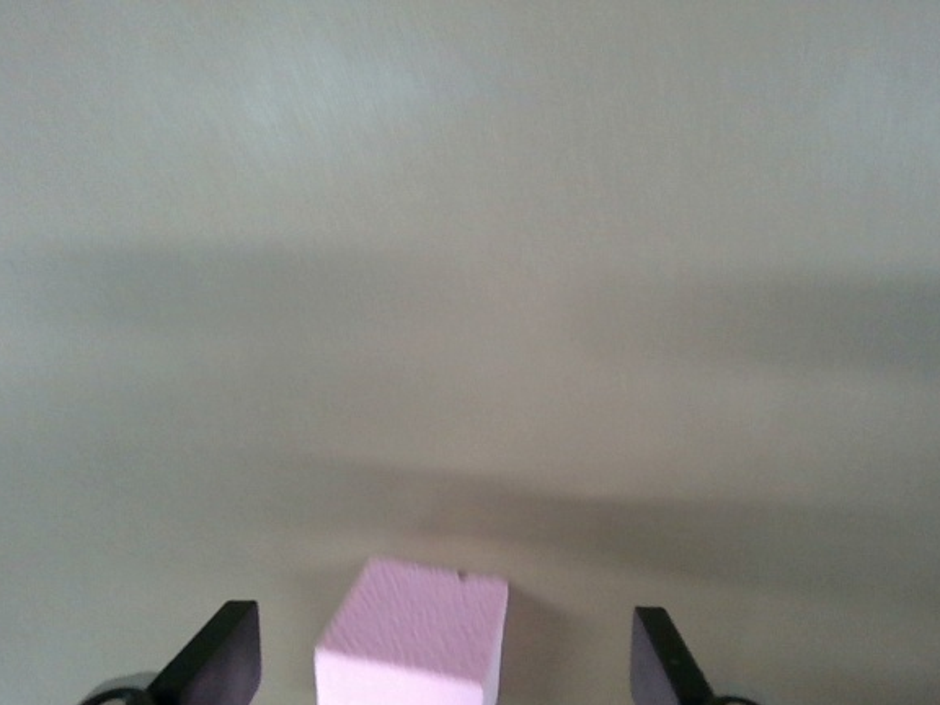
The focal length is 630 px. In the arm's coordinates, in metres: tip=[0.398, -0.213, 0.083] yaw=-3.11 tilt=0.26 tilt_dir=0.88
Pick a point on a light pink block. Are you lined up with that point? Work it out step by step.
Light pink block: at (413, 669)
Where the gripper would land: (499, 492)
Error right in the picture ≈ -0.021 m
Error up in the picture ≈ -0.043 m
Picture right, in the arm's axes = (cos(yaw), sin(yaw)) = (cos(-3.11), sin(-3.11)) = (-1.000, -0.032)
Picture up, in the arm's axes = (-sin(yaw), cos(yaw)) = (0.032, -1.000)
Move = error right × picture right + error up × picture up = -0.021 × (-1.000, -0.032) + (-0.043) × (0.032, -1.000) = (0.020, 0.044) m
Target = tip + move = (0.398, -0.213) + (0.020, 0.044) = (0.418, -0.169) m
Length of the move = √(0.020² + 0.044²) = 0.048 m
Lined up (within 0.02 m)? 0.048 ≥ 0.02, so no
